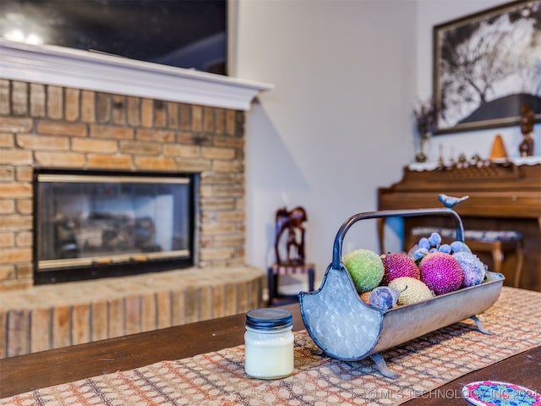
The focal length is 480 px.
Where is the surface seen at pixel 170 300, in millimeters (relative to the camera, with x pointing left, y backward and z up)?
(482, -2318, -469)

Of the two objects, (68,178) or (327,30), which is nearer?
(68,178)

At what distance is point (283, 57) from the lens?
10.5 ft

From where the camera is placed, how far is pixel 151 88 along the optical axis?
261cm

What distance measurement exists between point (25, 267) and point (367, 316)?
2023 millimetres

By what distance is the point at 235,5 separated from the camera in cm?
301

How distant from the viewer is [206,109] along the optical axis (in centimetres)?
285

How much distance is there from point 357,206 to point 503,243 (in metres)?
1.08

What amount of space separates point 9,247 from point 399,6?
11.0 feet

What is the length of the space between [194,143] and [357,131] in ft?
4.59

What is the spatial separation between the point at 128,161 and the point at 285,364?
200 cm

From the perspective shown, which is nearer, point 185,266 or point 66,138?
point 66,138

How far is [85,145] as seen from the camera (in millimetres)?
2445

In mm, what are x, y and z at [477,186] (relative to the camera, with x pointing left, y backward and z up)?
(-1394, -3252, 111)

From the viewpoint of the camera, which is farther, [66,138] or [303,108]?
[303,108]

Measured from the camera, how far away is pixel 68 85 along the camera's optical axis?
2377 millimetres

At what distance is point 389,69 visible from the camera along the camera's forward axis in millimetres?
3848

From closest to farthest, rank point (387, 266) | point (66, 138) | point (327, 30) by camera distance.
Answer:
point (387, 266) → point (66, 138) → point (327, 30)

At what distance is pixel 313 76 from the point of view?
3375 mm

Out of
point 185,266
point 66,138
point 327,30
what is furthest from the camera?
point 327,30

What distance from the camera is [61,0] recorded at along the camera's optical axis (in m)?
2.50

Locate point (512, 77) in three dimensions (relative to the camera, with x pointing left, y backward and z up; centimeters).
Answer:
(-173, -345, 90)

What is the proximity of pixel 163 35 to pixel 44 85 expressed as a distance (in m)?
0.79
